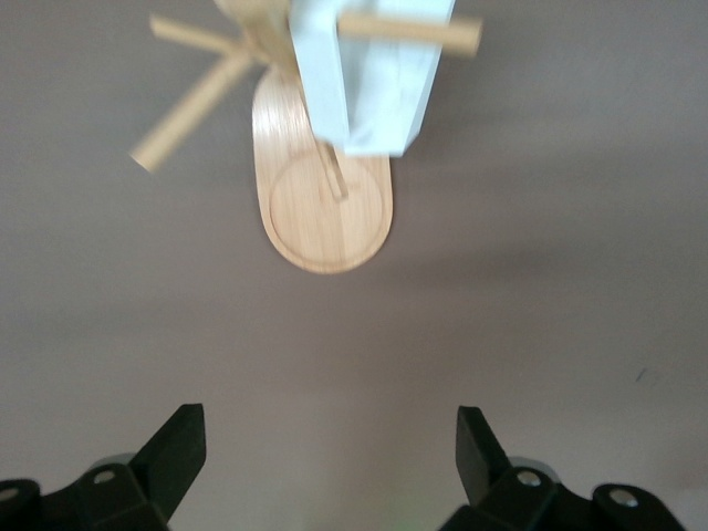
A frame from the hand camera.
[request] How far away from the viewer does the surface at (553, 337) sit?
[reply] roughly 497 millimetres
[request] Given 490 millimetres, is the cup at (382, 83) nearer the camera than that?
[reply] yes
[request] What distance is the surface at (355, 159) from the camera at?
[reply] roughly 432 millimetres
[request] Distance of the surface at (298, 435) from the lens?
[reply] roughly 534 millimetres
